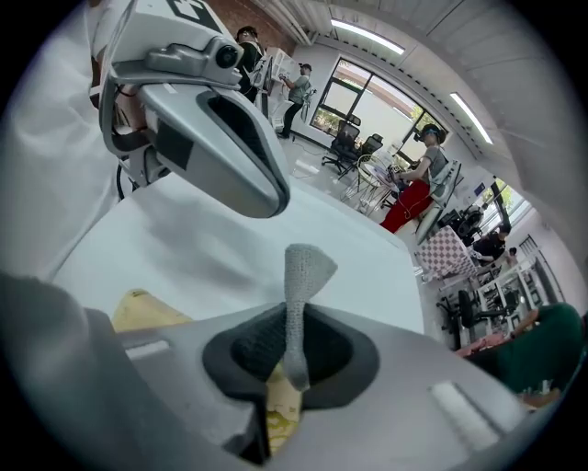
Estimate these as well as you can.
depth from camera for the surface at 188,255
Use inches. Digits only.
6

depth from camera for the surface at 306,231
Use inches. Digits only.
10

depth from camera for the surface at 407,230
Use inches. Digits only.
96

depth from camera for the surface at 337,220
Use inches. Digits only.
12

